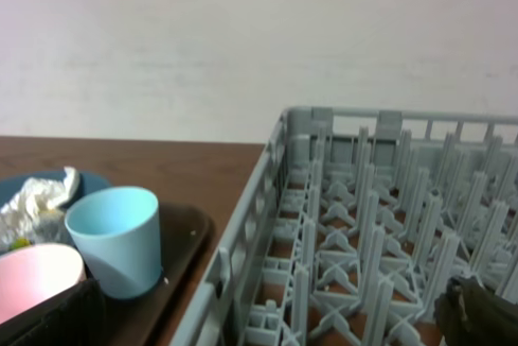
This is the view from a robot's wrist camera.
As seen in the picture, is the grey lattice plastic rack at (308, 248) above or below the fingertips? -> The grey lattice plastic rack at (308, 248) appears above the fingertips in the picture.
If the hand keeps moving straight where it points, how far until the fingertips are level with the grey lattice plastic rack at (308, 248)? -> 16.8 centimeters in the pointing direction.
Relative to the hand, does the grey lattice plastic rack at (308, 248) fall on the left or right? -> Easy: right.
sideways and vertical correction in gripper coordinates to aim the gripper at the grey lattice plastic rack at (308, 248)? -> The gripper should go 3.4 centimeters right and 10.0 centimeters down.
